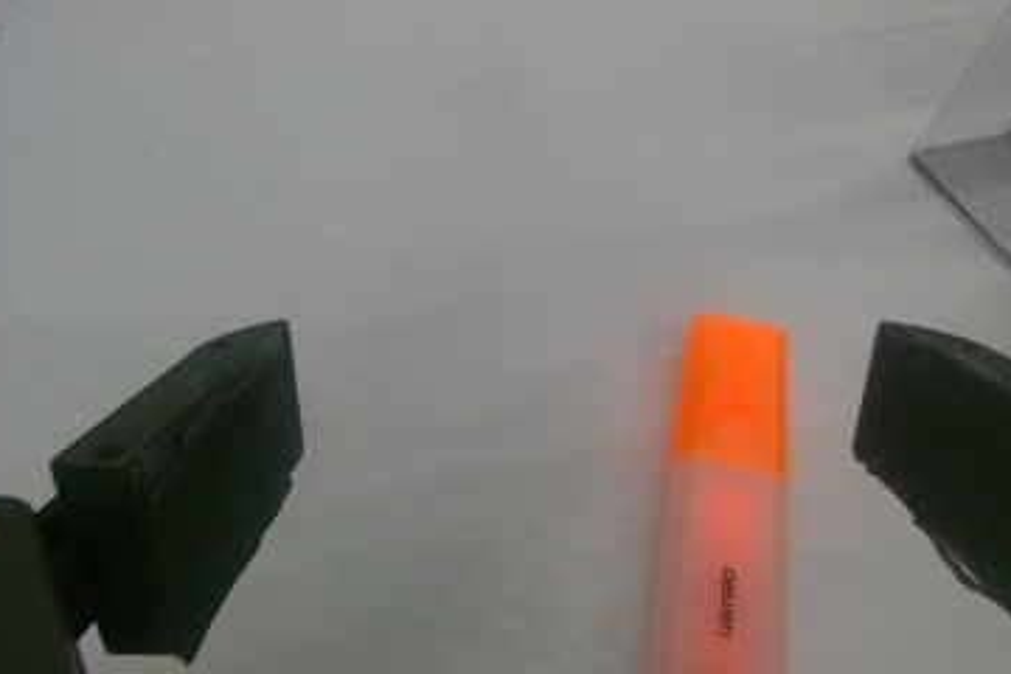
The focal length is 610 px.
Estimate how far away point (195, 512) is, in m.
0.066
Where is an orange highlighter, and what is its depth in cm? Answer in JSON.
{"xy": [717, 627], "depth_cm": 11.3}
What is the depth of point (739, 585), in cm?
11.8
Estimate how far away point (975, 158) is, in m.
0.204
